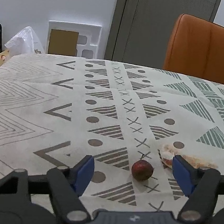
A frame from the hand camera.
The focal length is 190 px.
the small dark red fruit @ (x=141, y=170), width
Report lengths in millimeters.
~24 mm.
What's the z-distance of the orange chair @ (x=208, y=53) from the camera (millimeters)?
~740 mm.
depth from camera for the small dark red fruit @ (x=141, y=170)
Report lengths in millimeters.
~201 mm.
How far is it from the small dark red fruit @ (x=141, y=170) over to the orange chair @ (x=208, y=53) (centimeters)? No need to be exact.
~69 cm.
